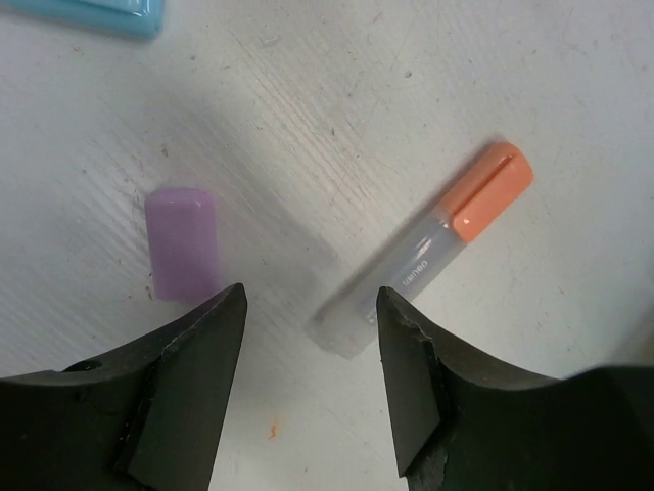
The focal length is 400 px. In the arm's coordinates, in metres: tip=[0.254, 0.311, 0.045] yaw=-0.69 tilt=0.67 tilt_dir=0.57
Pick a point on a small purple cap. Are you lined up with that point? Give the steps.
Small purple cap: at (180, 215)
Where the gripper would land if lowered vertically: (298, 275)
Error right in the picture: about -0.046 m
Error up in the picture: about 0.029 m
Picture right, in the arm's axes = (cos(yaw), sin(yaw)) = (cos(-0.69), sin(-0.69)) = (0.771, -0.637)
Picture up, in the arm's axes = (-sin(yaw), cos(yaw)) = (0.637, 0.771)
Move = error right * picture right + error up * picture up = -0.046 * (0.771, -0.637) + 0.029 * (0.637, 0.771) = (-0.017, 0.052) m
New position = tip + move = (0.254, 0.311) + (-0.017, 0.052) = (0.237, 0.363) m
Length of the move = sqrt((-0.017)^2 + 0.052^2) = 0.055 m
Lined up (within 0.02 m)? 0.055 >= 0.02, so no
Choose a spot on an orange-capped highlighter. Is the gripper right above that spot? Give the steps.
Orange-capped highlighter: at (498, 178)
Where the gripper would land if lowered vertically: (298, 275)
Error right in the picture: about 0.081 m
Error up in the picture: about 0.042 m
Picture right, in the arm's axes = (cos(yaw), sin(yaw)) = (cos(-0.69), sin(-0.69)) = (0.771, -0.637)
Picture up, in the arm's axes = (-sin(yaw), cos(yaw)) = (0.637, 0.771)
Move = error right * picture right + error up * picture up = 0.081 * (0.771, -0.637) + 0.042 * (0.637, 0.771) = (0.089, -0.019) m
New position = tip + move = (0.254, 0.311) + (0.089, -0.019) = (0.343, 0.292) m
Length of the move = sqrt(0.089^2 + (-0.019)^2) = 0.091 m
Lined up (within 0.02 m)? 0.091 >= 0.02, so no
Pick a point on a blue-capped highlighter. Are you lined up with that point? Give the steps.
Blue-capped highlighter: at (133, 17)
Where the gripper would land if lowered vertically: (298, 275)
Error right in the picture: about -0.054 m
Error up in the picture: about 0.092 m
Picture right, in the arm's axes = (cos(yaw), sin(yaw)) = (cos(-0.69), sin(-0.69)) = (0.771, -0.637)
Picture up, in the arm's axes = (-sin(yaw), cos(yaw)) = (0.637, 0.771)
Move = error right * picture right + error up * picture up = -0.054 * (0.771, -0.637) + 0.092 * (0.637, 0.771) = (0.017, 0.105) m
New position = tip + move = (0.254, 0.311) + (0.017, 0.105) = (0.271, 0.416) m
Length of the move = sqrt(0.017^2 + 0.105^2) = 0.106 m
Lined up (within 0.02 m)? 0.106 >= 0.02, so no
